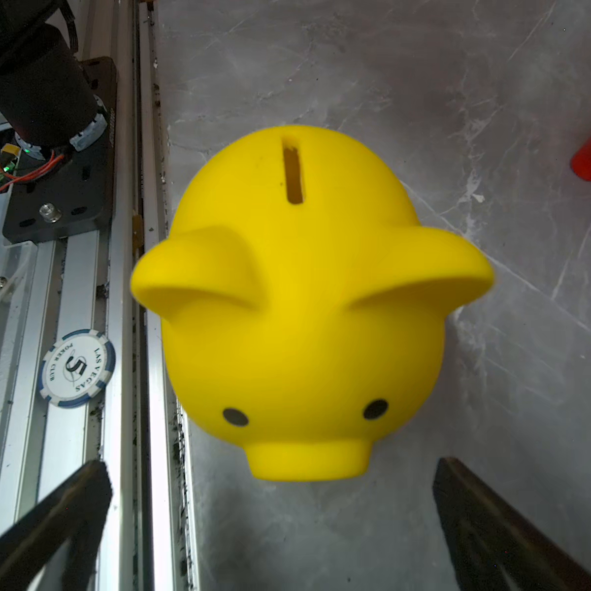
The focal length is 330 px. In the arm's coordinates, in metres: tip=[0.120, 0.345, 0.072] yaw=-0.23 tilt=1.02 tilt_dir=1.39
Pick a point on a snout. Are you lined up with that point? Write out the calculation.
Snout: pixel (308, 457)
Spot straight below the gripper: (274, 478)
Error right in the image: about 0.010 m
Error up in the image: about 0.003 m
Image right, in the arm's axes = (cos(yaw), sin(yaw)) = (cos(-0.23), sin(-0.23)) = (0.974, -0.228)
Image up, in the arm's axes = (-sin(yaw), cos(yaw)) = (0.228, 0.974)
Move = error right * image right + error up * image up = 0.010 * (0.974, -0.228) + 0.003 * (0.228, 0.974) = (0.010, 0.001) m
Goal = tip + move = (0.120, 0.345) + (0.010, 0.001) = (0.130, 0.346) m
Length of the move = sqrt(0.010^2 + 0.001^2) = 0.010 m
Lined up (within 0.02 m)? 0.010 < 0.02, so yes
